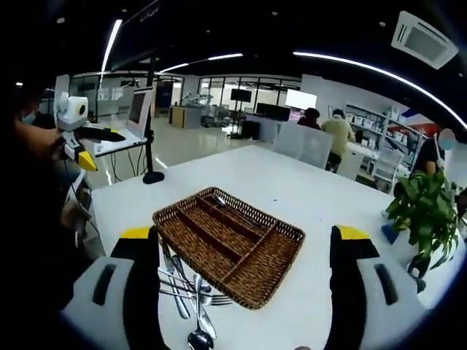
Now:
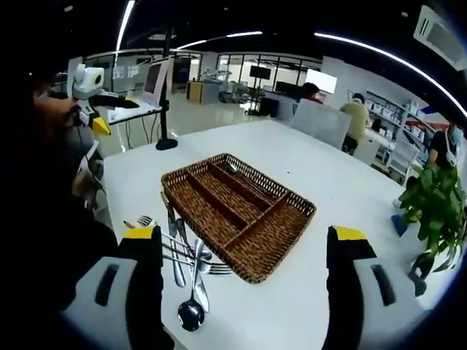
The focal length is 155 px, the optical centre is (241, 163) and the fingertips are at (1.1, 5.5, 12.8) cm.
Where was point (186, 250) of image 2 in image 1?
[186, 285]
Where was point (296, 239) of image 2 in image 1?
[289, 265]
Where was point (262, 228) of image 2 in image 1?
[255, 258]
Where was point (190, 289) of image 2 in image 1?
[196, 320]
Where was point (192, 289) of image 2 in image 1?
[197, 320]
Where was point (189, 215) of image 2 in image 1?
[184, 253]
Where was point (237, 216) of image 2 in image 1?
[230, 250]
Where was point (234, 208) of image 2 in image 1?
[226, 241]
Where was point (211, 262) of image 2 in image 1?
[211, 294]
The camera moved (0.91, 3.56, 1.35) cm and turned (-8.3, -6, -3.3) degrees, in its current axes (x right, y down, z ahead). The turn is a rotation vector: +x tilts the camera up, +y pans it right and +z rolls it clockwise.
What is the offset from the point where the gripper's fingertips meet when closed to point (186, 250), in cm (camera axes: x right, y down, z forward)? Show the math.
Match in image 1: (186, 285)
Lens distortion: too large to triangulate
Depth by eye ≈ 26.7 cm
Right of the camera ≈ -11.2 cm
Down from the camera ≈ 18.0 cm
From the fingertips = (right, down, depth) - fingertips = (-11.2, 18.0, 26.7) - (1.1, 5.5, 12.8) = (-12.3, 12.5, 13.9) cm
Is that point where the fingertips would close? no
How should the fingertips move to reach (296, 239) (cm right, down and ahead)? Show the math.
Match in image 1: (289, 265)
Lens distortion: too large to triangulate
Depth by eye ≈ 27.2 cm
Right of the camera ≈ 11.3 cm
Down from the camera ≈ 15.6 cm
From the fingertips = (right, down, depth) - fingertips = (11.3, 15.6, 27.2) - (1.1, 5.5, 12.8) = (10.2, 10.1, 14.4) cm
Is that point where the fingertips would close? no
